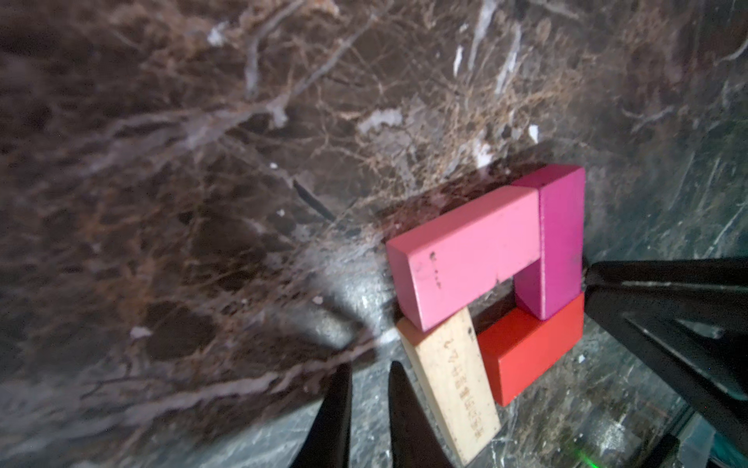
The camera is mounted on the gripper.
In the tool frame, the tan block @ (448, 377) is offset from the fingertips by 3.1 centimeters right, 0.5 centimeters down and 0.3 centimeters forward.
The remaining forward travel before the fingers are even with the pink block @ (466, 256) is 1.4 centimeters.
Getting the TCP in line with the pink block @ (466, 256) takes 3.4 centimeters right and 3.9 centimeters up.
